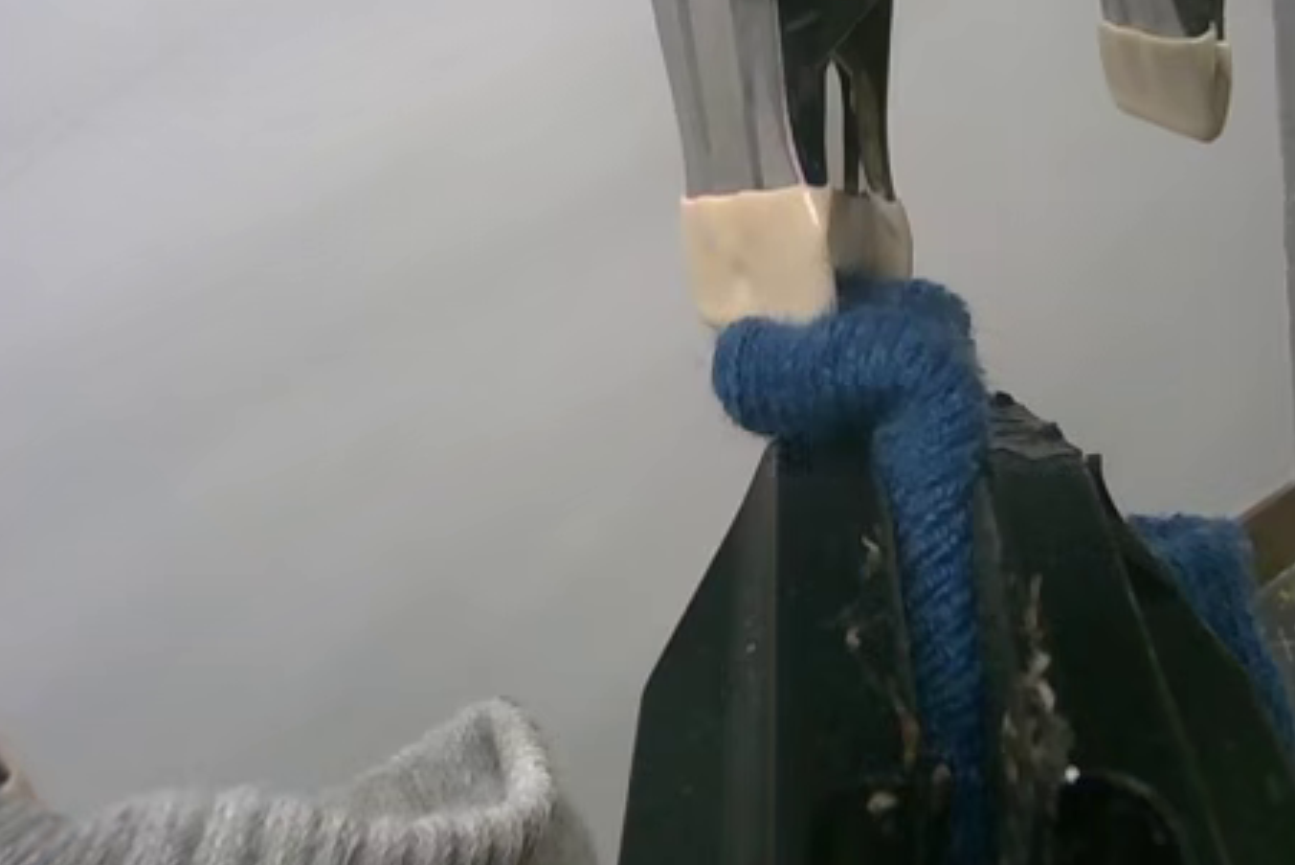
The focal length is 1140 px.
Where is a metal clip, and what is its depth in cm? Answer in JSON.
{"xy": [785, 216], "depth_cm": 8.7}
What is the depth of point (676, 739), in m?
0.06
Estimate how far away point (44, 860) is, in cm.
8.1
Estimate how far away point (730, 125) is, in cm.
8.9
